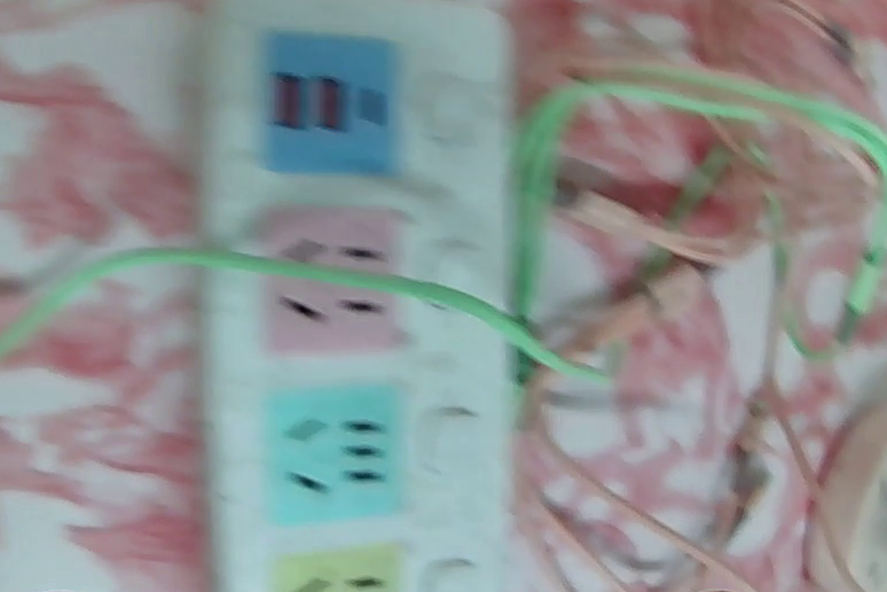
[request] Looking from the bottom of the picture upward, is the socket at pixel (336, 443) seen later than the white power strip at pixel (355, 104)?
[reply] no
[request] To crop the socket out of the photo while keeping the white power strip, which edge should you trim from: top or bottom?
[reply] bottom
